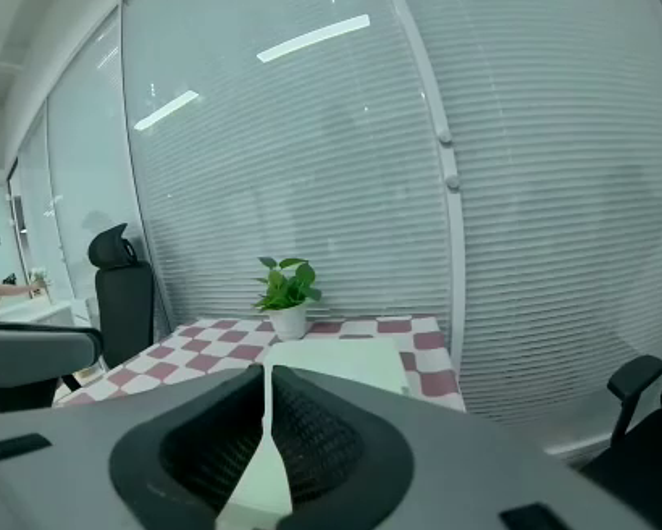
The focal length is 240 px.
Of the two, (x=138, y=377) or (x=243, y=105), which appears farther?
(x=243, y=105)

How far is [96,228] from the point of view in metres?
0.894

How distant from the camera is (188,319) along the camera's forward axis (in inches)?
35.22

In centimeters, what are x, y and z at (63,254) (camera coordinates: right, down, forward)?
(-182.5, -3.4, 105.3)

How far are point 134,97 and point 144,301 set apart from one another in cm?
87.8

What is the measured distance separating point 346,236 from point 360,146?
246 mm

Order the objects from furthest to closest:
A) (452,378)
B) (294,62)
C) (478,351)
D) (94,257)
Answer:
(94,257), (478,351), (294,62), (452,378)

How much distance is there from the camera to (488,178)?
0.567 metres

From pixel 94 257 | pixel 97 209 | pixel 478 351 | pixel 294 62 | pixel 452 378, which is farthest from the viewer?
pixel 97 209

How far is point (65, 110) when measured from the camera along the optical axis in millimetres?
761

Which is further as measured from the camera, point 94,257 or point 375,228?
point 94,257

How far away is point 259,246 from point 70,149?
142.8cm

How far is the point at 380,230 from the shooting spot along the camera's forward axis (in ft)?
2.175

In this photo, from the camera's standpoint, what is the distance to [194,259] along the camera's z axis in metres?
0.807

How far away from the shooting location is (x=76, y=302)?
899mm

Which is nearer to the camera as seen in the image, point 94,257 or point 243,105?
point 243,105

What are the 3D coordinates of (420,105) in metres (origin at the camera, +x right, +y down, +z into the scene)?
(0.246, -0.391, 0.555)

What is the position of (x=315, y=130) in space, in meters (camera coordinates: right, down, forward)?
(-0.029, -0.370, 0.618)

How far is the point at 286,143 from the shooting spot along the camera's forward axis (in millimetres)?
640

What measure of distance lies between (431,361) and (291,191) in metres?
0.546

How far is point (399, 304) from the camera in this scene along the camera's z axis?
70.7cm

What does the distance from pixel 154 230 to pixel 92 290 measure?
0.801 meters

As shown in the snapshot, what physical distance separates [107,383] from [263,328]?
46.2cm
